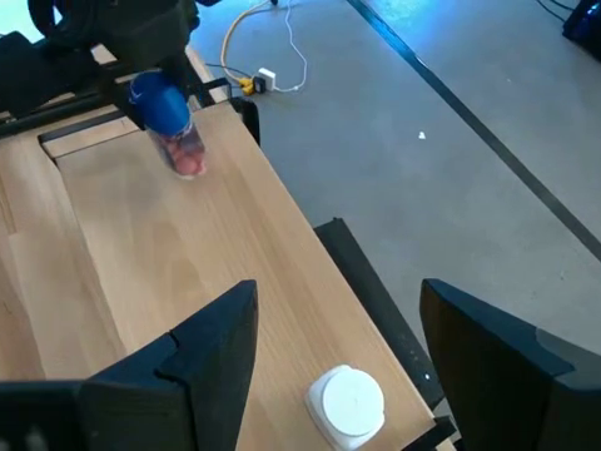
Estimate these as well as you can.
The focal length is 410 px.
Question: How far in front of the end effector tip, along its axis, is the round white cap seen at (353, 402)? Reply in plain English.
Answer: Along the gripper's pointing direction, the round white cap seen at (353, 402) lies ahead of the fingertips by 9.8 centimeters.

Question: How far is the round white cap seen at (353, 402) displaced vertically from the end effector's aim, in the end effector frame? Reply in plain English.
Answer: Seen from the wrist camera, the round white cap seen at (353, 402) sits off the gripper axis vertically, at 13.3 centimeters down.

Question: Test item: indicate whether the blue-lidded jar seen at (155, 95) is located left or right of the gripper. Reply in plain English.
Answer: From the hand's current position, the blue-lidded jar seen at (155, 95) is to the left.

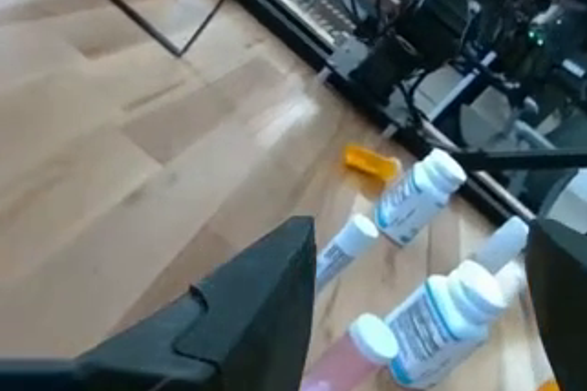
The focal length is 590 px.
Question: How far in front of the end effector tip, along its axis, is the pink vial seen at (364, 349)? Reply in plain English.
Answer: Along the gripper's pointing direction, the pink vial seen at (364, 349) lies ahead of the fingertips by 13.9 centimeters.

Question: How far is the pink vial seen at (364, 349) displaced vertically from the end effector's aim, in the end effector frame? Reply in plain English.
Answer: Seen from the wrist camera, the pink vial seen at (364, 349) sits off the gripper axis vertically, at 13.6 centimeters down.

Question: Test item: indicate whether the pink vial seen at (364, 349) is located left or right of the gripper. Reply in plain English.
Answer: From the hand's current position, the pink vial seen at (364, 349) is to the left.

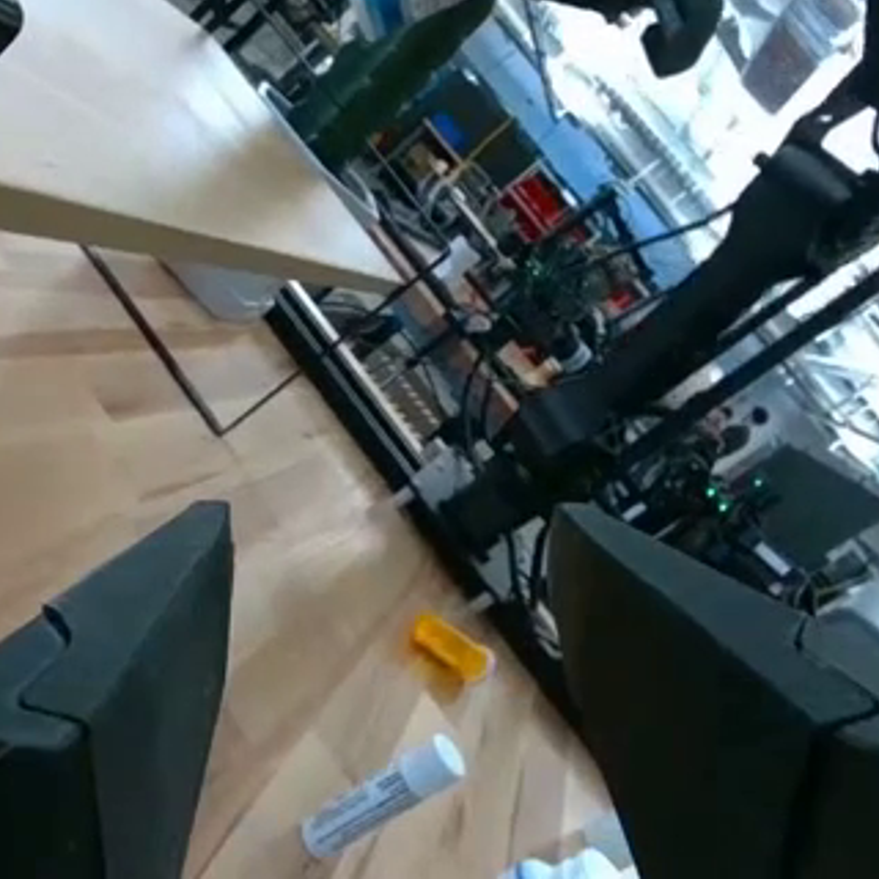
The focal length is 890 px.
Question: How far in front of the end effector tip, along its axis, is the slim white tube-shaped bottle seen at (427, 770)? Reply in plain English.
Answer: Along the gripper's pointing direction, the slim white tube-shaped bottle seen at (427, 770) lies ahead of the fingertips by 17.4 centimeters.

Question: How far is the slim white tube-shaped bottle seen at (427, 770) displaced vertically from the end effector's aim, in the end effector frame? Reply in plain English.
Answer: Seen from the wrist camera, the slim white tube-shaped bottle seen at (427, 770) sits off the gripper axis vertically, at 19.7 centimeters down.

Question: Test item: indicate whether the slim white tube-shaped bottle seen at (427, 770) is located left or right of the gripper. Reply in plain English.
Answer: From the hand's current position, the slim white tube-shaped bottle seen at (427, 770) is to the right.

